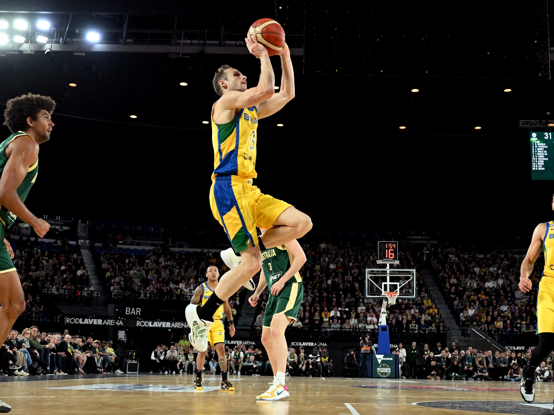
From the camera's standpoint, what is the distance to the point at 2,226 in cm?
348

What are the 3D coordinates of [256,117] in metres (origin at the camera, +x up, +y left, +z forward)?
(0.79, 0.18, 4.63)

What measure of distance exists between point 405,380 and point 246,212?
42.2 ft

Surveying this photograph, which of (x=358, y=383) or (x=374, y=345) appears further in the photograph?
(x=374, y=345)

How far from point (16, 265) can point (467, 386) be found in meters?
18.0

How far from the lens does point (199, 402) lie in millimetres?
4566

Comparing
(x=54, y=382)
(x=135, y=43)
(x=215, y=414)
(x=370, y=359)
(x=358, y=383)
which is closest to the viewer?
(x=215, y=414)

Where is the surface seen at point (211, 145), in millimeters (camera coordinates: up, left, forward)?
(2724, 2851, 22940)

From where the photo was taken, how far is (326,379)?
46.0 feet

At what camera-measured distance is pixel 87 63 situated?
625 inches

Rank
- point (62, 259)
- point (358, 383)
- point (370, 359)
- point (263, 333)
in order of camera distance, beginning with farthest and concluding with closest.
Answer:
point (62, 259), point (370, 359), point (358, 383), point (263, 333)

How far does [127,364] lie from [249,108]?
45.5 ft

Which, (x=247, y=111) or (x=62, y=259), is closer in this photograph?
(x=247, y=111)

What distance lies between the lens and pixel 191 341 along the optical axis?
6809 mm

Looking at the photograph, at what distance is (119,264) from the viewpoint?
23.9 metres

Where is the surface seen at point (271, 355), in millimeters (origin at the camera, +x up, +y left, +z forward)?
(-1568, 62, 5558)

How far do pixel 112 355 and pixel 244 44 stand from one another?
10733 mm

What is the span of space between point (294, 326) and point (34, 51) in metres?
12.5

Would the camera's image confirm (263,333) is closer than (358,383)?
Yes

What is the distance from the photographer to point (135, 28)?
14.8 meters

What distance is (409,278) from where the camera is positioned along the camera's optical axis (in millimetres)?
20195

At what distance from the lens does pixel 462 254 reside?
26254 mm

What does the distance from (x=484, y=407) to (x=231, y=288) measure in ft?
7.90
